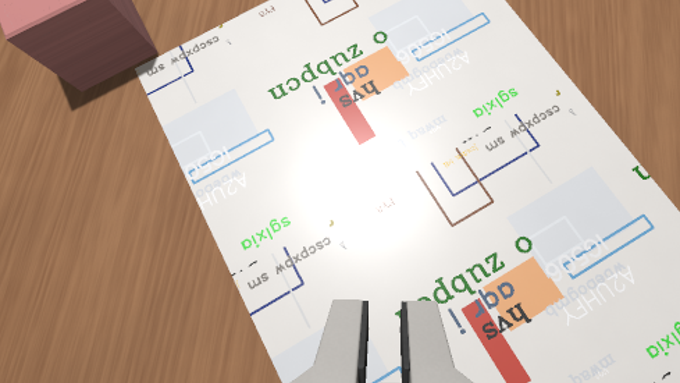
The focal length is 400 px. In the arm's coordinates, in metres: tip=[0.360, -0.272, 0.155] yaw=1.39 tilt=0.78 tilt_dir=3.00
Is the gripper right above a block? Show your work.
Block: pixel (68, 10)
Where the gripper would land if it went straight down: (391, 313)
Gap right in the image ~ -0.155 m
Gap up in the image ~ 0.138 m
Image right, in the arm's axes = (cos(yaw), sin(yaw)) = (cos(1.39), sin(1.39)) = (0.180, 0.984)
Image up, in the arm's axes = (-sin(yaw), cos(yaw)) = (-0.984, 0.180)
Move = gap right * image right + gap up * image up = -0.155 * (0.180, 0.984) + 0.138 * (-0.984, 0.180) = (-0.164, -0.128) m
Target = tip + move = (0.360, -0.272) + (-0.164, -0.128) = (0.196, -0.400) m
Length of the move = sqrt((-0.164)**2 + (-0.128)**2) = 0.208 m
Lined up (within 0.02 m)? 0.208 >= 0.02, so no
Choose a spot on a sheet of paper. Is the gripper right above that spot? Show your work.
Sheet of paper: pixel (452, 199)
Where the gripper would land if it went straight down: (391, 313)
Gap right in the image ~ 0.031 m
Gap up in the image ~ 0.057 m
Image right, in the arm's axes = (cos(yaw), sin(yaw)) = (cos(1.39), sin(1.39)) = (0.180, 0.984)
Image up, in the arm's axes = (-sin(yaw), cos(yaw)) = (-0.984, 0.180)
Move = gap right * image right + gap up * image up = 0.031 * (0.180, 0.984) + 0.057 * (-0.984, 0.180) = (-0.051, 0.041) m
Target = tip + move = (0.360, -0.272) + (-0.051, 0.041) = (0.309, -0.231) m
Length of the move = sqrt((-0.051)**2 + 0.041**2) = 0.065 m
Lined up (within 0.02 m)? 0.065 >= 0.02, so no
